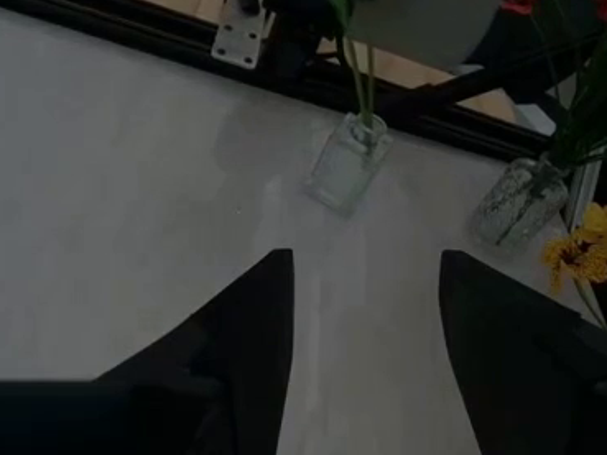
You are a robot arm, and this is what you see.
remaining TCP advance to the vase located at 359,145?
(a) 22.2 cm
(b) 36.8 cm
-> (b) 36.8 cm
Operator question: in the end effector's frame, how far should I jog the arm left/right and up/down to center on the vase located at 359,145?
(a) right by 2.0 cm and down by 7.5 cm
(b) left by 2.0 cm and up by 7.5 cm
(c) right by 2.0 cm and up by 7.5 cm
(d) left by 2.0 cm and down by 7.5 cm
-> (a) right by 2.0 cm and down by 7.5 cm
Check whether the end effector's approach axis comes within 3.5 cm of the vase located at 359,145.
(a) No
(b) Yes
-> (a) No
